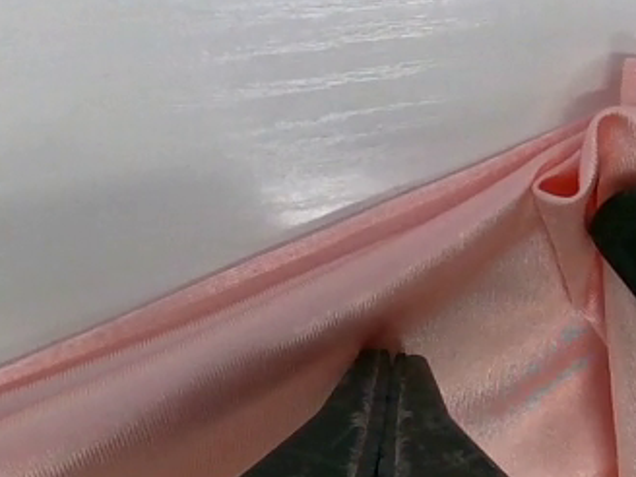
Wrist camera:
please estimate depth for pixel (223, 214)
12.9 centimetres.
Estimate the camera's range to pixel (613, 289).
14.8 centimetres.
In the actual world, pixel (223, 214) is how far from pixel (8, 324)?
3.7 centimetres.
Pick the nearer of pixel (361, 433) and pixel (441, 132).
Pixel (361, 433).
